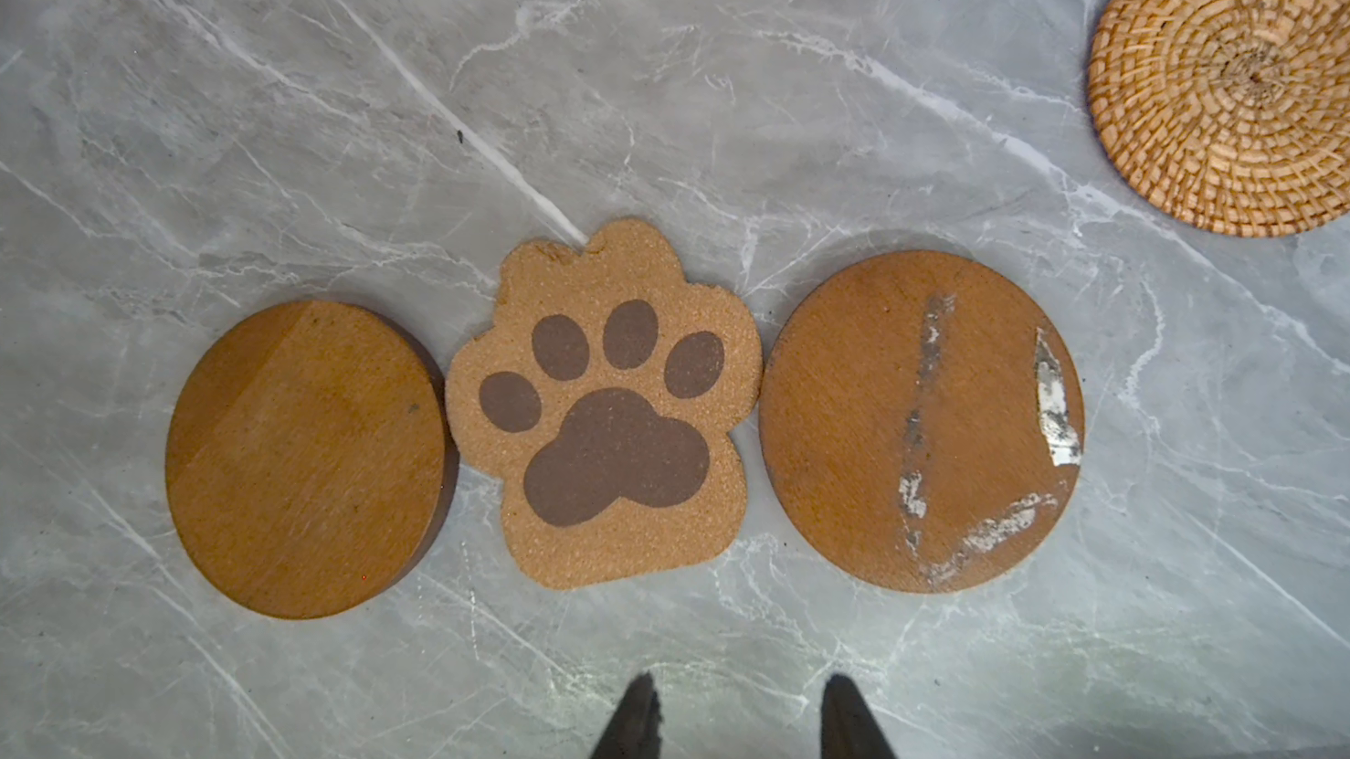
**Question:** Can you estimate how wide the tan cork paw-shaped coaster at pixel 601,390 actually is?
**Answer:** 115 mm

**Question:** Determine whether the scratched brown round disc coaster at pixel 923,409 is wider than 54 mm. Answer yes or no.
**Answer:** Yes

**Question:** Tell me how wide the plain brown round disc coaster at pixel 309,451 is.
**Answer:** 110 mm

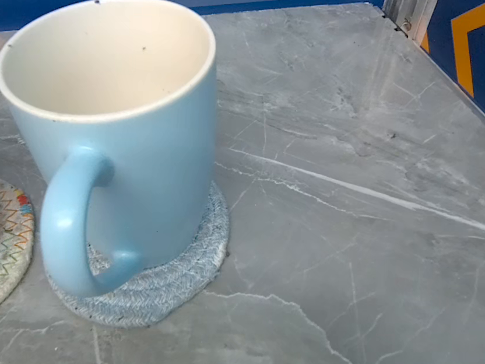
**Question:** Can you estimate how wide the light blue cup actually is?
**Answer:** 69 mm

